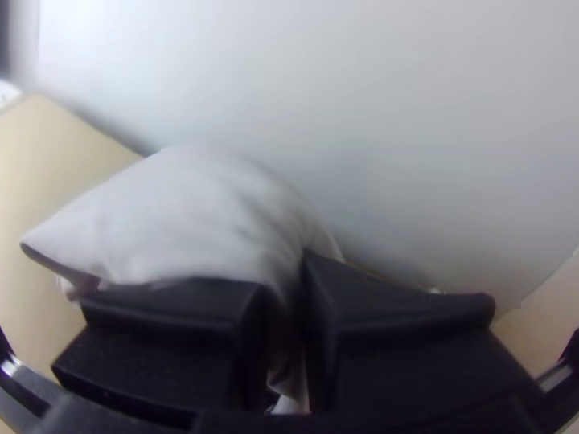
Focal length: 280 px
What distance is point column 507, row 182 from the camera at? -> Point column 507, row 182 sits about 38.5 cm away.
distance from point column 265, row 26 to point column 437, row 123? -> It comes to 31.6 cm.
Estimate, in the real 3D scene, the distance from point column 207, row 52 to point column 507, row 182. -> I'd say 59.6 cm.
